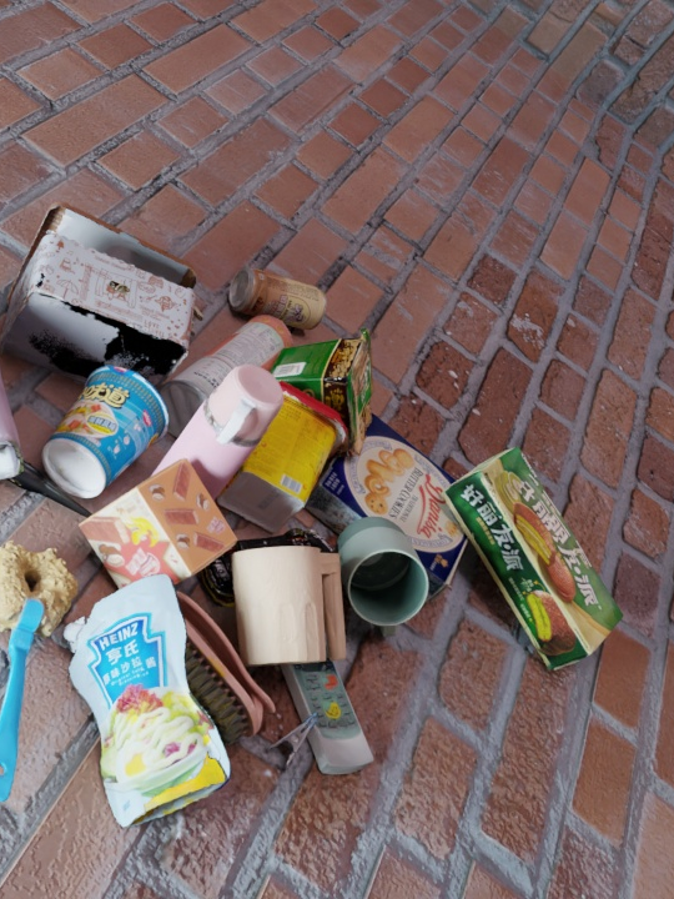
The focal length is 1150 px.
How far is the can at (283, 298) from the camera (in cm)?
146.4
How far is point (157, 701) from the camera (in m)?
0.93
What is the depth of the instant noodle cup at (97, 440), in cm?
112.5
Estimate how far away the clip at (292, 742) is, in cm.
103.3
